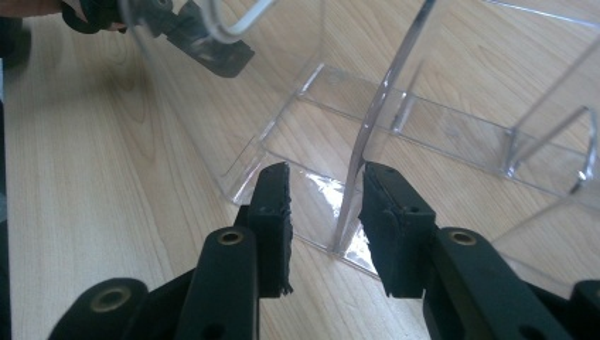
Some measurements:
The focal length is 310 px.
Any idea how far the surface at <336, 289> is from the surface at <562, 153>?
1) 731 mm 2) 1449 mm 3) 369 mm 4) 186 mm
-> 4)
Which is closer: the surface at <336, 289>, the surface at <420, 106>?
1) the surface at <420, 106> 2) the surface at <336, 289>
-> 2)
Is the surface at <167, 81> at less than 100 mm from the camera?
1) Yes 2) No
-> 2)
